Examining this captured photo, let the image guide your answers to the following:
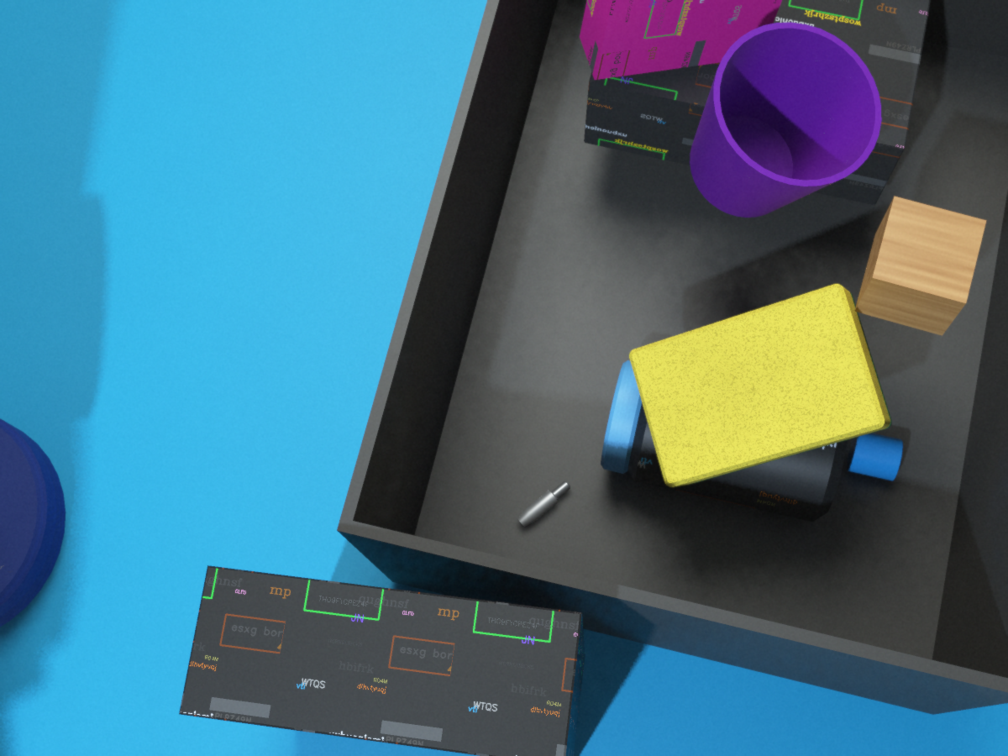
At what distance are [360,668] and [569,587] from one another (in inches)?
4.00

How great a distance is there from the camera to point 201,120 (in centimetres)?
83.5

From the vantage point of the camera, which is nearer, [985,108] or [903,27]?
[903,27]

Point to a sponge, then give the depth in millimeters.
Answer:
(759, 386), 643 millimeters

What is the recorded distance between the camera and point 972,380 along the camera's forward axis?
755mm

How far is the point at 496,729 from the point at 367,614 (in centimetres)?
6.8

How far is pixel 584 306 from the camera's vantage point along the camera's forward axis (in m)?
0.782

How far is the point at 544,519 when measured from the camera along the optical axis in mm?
748

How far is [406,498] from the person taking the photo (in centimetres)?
70.2

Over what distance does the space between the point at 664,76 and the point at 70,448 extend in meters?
0.400

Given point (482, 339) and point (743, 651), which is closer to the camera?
point (743, 651)

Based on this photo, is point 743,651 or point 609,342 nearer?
point 743,651

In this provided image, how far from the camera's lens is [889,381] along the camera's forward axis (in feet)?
2.485

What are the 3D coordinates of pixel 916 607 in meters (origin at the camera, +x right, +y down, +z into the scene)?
(0.223, 0.124, 0.721)

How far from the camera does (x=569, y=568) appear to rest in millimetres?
739

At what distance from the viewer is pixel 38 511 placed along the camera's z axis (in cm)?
73.5

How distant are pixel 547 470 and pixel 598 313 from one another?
0.323 feet

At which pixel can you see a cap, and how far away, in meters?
(875, 455), 0.723 meters

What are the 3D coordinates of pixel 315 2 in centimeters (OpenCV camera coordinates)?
(-12.1, -24.1, 85.4)
